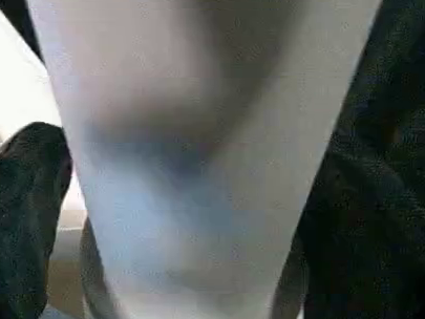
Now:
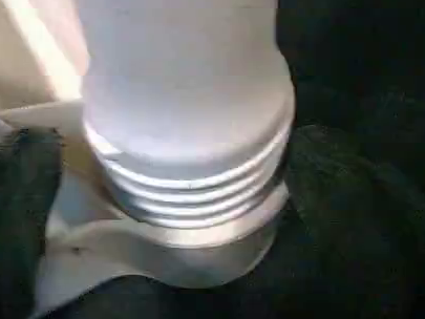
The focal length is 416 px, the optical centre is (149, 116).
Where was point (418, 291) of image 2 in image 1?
on the gripper
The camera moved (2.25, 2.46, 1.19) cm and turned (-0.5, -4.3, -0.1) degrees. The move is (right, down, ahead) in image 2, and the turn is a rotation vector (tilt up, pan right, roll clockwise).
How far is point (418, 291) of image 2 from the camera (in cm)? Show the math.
Same point in image 1: it moves with the camera, so can't triangulate
Estimated depth ≈ 6.2 cm
